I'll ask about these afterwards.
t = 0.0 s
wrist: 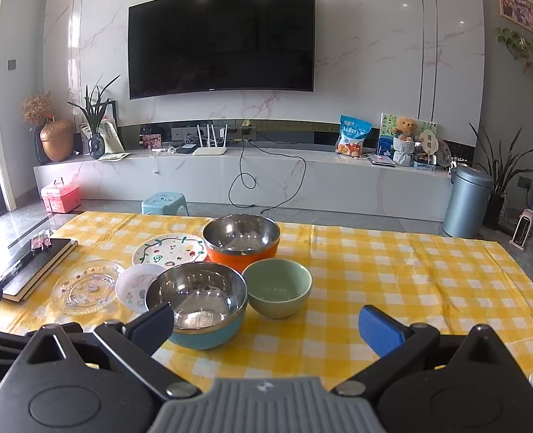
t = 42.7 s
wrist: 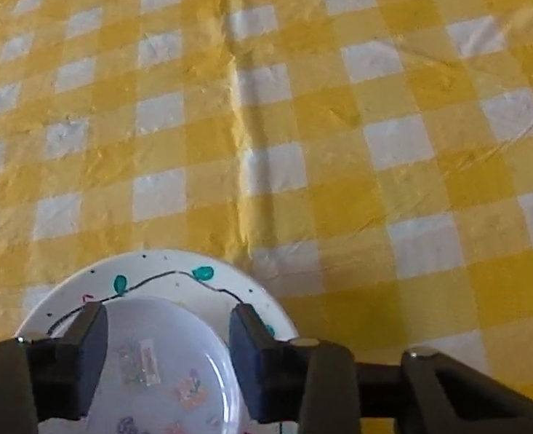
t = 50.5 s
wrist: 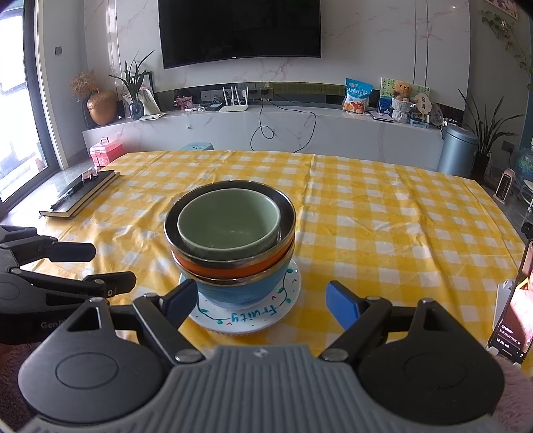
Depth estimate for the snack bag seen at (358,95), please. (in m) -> 1.47 meters
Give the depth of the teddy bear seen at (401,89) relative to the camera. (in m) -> 1.33 meters
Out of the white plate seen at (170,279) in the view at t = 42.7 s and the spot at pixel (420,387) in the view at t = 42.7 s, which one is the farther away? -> the white plate seen at (170,279) in the view at t = 42.7 s
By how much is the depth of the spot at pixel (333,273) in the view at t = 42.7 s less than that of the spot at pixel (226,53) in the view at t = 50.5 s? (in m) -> 1.22 meters
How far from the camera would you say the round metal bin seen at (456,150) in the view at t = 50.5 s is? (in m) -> 1.13 meters
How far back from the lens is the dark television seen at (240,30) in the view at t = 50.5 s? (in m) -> 1.33 meters
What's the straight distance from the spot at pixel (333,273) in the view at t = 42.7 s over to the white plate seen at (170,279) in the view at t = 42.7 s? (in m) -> 0.07 meters
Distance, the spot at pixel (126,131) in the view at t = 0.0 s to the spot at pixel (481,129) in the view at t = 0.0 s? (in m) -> 2.55 meters
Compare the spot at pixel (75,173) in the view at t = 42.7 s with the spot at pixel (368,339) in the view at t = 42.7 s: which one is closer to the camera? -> the spot at pixel (368,339) in the view at t = 42.7 s
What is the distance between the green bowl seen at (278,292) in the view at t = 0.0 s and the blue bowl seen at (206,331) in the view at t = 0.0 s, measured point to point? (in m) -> 0.15 meters
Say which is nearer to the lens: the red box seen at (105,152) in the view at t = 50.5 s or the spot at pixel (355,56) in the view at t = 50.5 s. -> the spot at pixel (355,56) in the view at t = 50.5 s
